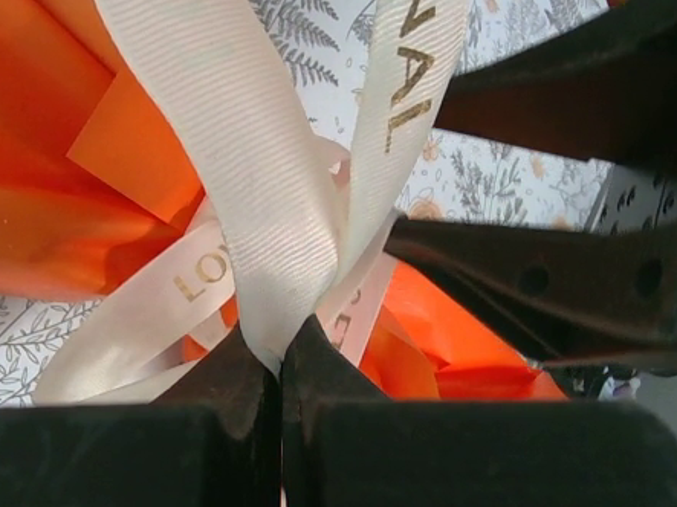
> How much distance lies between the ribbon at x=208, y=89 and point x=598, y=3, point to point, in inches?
Around 23.7 inches
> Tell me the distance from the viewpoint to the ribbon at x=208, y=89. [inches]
Around 3.7 inches
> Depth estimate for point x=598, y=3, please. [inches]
Around 23.2 inches
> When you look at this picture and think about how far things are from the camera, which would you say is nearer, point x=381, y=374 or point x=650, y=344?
Point x=650, y=344
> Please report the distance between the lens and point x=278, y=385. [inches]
Around 3.6 inches
